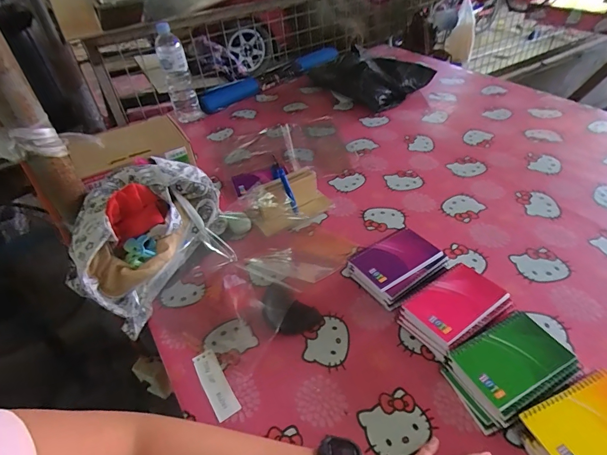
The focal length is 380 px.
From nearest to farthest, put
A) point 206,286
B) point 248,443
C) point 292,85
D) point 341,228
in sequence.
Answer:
point 248,443 → point 206,286 → point 341,228 → point 292,85

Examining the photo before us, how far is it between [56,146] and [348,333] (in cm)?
55.4

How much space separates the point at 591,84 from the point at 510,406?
205.0 cm

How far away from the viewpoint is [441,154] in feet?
2.961

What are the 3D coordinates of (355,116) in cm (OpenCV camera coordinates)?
(14.9, -31.6, 107.5)

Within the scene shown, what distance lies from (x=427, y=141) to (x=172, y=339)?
74.6 centimetres

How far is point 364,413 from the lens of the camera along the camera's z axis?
1.564 feet

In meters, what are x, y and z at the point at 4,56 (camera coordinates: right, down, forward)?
(-0.440, -0.252, 0.555)

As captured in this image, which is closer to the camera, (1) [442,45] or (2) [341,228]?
(2) [341,228]

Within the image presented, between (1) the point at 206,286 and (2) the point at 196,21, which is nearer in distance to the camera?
(1) the point at 206,286

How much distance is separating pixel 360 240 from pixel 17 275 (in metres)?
1.308

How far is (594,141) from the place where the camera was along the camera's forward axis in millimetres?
899

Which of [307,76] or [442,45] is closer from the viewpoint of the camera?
[307,76]

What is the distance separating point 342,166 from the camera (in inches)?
35.09

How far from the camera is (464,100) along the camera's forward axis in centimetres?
110.8

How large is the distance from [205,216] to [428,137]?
59.7 cm

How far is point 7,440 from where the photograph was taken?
0.715ft

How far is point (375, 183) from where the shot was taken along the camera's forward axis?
2.744 feet

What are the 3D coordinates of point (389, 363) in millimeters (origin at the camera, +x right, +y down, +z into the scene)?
(119, 189, 523)

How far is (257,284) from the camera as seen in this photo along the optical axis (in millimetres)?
646

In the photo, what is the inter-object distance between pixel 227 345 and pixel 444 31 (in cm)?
162.1

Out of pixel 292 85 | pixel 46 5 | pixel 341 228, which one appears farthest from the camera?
pixel 292 85

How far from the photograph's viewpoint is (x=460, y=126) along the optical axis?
0.986 metres
